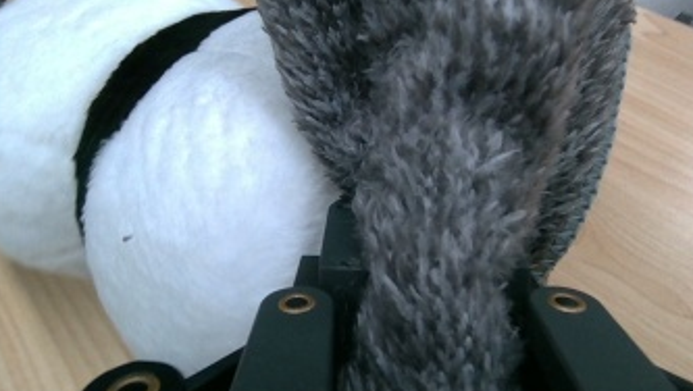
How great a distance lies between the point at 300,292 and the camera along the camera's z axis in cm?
7.7

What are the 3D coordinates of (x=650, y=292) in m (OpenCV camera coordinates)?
(0.131, 0.042, 0.187)

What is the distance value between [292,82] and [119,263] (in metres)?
0.09

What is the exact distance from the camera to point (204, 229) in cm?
11.3

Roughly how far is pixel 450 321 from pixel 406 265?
1.1 centimetres

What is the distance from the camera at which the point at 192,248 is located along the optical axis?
11.0 centimetres

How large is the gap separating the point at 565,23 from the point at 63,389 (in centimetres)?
22.4

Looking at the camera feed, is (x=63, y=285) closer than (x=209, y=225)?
No

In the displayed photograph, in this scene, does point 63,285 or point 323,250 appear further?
point 63,285

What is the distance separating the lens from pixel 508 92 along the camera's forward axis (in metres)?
0.07

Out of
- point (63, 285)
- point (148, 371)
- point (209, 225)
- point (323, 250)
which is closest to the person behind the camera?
point (148, 371)

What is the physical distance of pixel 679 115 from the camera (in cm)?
24.5

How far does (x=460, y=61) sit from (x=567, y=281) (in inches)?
6.13

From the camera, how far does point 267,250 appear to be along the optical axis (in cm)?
10.5

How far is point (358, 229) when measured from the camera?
8.4 cm

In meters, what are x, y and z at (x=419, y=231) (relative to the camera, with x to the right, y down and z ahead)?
(0.012, 0.006, 0.074)

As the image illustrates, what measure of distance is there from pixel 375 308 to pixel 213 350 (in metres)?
0.06

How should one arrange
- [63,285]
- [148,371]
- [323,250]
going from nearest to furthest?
[148,371], [323,250], [63,285]

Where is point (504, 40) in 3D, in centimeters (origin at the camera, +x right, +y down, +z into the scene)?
(2.6, -2.5, 7.2)

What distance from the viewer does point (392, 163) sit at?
0.08 metres

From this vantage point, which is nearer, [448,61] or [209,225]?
[448,61]

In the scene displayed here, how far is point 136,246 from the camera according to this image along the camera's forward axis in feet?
0.44

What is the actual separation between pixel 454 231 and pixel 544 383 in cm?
2.7
